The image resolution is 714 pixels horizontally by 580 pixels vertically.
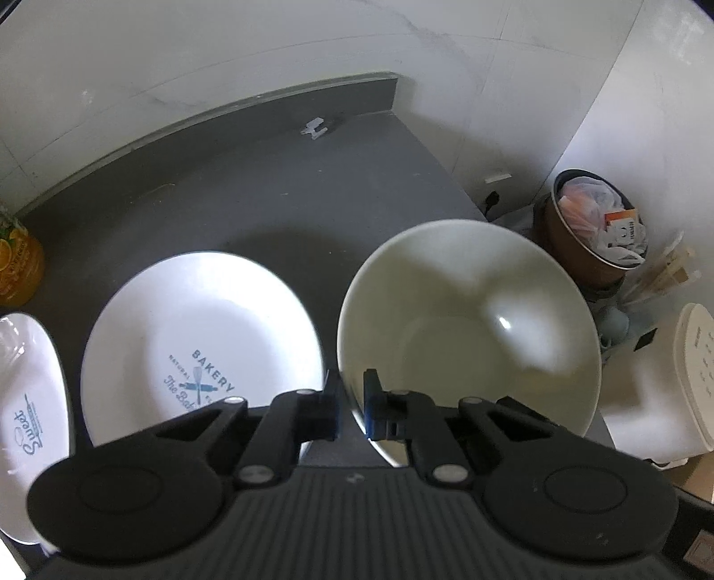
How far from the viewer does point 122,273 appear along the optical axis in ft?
0.782

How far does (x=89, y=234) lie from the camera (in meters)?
0.253

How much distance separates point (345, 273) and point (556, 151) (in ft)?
2.340

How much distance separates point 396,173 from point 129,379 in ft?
0.950

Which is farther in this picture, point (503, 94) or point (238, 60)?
point (503, 94)

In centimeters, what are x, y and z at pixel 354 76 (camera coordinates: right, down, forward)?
(-0.1, -23.6, 30.4)

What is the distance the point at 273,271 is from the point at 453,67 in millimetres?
344

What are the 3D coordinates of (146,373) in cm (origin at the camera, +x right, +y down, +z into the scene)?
(-14.9, 5.7, 19.8)

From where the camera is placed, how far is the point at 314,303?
239mm

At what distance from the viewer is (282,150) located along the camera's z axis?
308 mm

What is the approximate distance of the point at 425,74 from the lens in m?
0.337

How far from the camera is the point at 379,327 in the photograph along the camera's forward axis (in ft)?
0.594

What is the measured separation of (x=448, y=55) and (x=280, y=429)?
42.9cm

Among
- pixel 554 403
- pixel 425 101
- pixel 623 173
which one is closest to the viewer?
pixel 554 403

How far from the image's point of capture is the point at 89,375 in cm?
16.9

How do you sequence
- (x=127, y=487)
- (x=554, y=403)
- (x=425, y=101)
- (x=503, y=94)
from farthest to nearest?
(x=503, y=94) → (x=425, y=101) → (x=554, y=403) → (x=127, y=487)

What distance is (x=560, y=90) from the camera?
443 mm

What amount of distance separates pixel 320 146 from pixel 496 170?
457 millimetres

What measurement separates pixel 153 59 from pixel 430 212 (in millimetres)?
288

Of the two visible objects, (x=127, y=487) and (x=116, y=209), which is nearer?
(x=127, y=487)

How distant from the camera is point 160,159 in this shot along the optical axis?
0.268 meters

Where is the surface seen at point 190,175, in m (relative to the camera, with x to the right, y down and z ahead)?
(-0.166, -0.120, 0.290)
